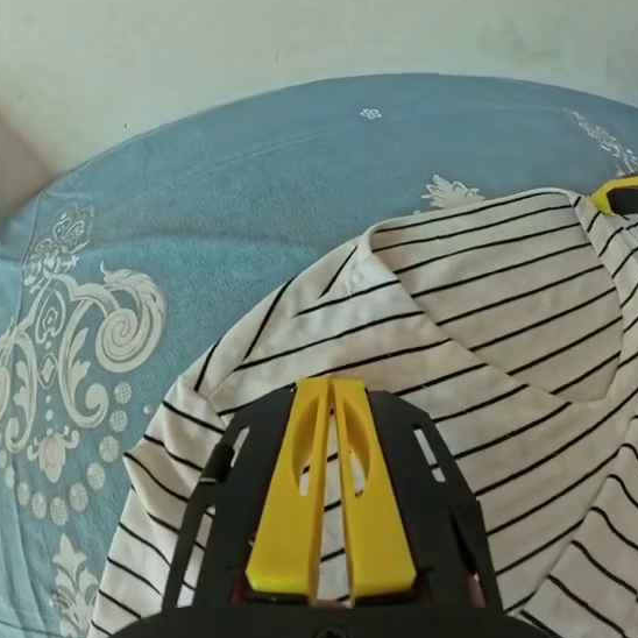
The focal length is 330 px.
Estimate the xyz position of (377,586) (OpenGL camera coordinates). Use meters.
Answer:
(0.012, -0.053, -0.050)

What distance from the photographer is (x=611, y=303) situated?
0.670 ft

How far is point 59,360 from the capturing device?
227 millimetres

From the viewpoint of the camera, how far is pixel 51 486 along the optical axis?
0.173m

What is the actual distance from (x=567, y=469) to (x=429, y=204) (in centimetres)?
22.5

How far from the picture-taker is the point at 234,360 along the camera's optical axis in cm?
19.8

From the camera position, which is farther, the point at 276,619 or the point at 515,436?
the point at 515,436

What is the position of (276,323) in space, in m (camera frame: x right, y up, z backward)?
(-0.027, -0.002, -0.210)

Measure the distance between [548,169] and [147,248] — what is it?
41.4 cm

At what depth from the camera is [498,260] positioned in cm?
22.6

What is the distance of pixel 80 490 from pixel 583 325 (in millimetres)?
384

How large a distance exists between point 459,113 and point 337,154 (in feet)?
0.613

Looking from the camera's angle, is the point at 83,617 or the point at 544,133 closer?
the point at 83,617

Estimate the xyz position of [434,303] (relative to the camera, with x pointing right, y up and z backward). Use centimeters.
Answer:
(7.6, 1.2, -21.0)

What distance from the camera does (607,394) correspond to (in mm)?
167

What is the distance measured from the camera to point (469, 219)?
0.824 feet

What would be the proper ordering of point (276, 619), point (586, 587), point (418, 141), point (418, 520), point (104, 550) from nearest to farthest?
point (276, 619)
point (418, 520)
point (586, 587)
point (104, 550)
point (418, 141)

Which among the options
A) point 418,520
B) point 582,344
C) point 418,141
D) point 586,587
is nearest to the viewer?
point 418,520

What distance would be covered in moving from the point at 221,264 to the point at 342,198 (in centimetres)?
11.4

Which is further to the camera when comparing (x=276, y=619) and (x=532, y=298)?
(x=532, y=298)

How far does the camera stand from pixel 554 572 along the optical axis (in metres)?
0.115

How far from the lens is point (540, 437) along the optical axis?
0.158 meters

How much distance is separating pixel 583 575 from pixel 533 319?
0.561 ft
